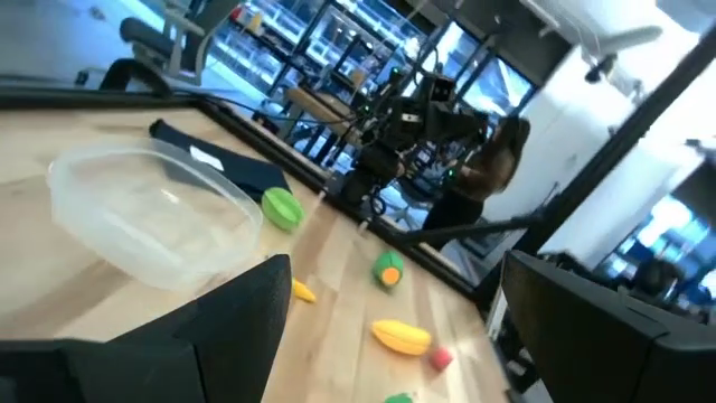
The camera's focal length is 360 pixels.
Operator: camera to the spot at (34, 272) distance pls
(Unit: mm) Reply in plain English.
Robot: From where the picture was taken, the spot at (34, 272) is about 250 mm away.
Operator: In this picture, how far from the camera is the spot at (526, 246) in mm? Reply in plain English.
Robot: The spot at (526, 246) appears at a camera distance of 776 mm.
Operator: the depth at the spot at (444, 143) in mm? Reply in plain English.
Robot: Measured from the camera, the spot at (444, 143) is 593 mm away.
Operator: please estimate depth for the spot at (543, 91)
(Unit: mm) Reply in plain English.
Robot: The estimated depth of the spot at (543, 91) from the camera is 4112 mm.
